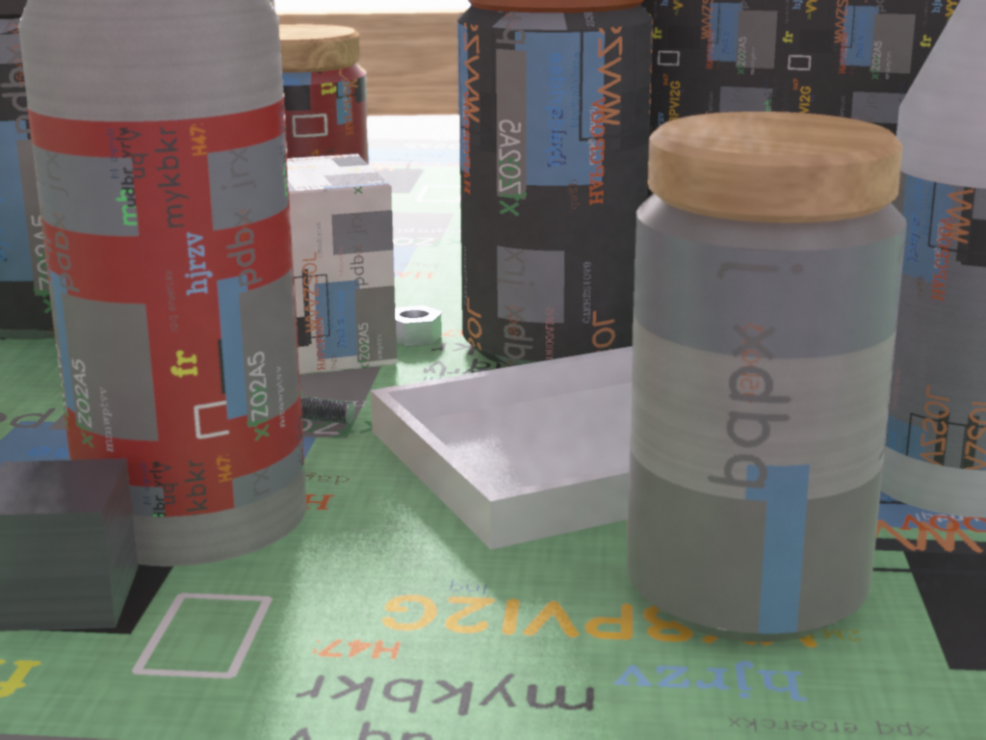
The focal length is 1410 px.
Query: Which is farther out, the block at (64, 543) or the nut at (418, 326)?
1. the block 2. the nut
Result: 2. the nut
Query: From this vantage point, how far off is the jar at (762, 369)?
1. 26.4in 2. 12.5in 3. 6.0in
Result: 2. 12.5in
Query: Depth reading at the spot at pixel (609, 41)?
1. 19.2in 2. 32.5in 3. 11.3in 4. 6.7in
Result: 1. 19.2in
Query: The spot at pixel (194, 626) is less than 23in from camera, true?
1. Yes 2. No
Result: 1. Yes
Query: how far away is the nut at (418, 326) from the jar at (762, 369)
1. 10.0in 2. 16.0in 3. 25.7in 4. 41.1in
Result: 1. 10.0in
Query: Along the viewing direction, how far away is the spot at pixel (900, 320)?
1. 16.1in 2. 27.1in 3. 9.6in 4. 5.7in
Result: 1. 16.1in
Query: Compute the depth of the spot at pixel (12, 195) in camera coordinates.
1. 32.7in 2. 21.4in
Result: 2. 21.4in
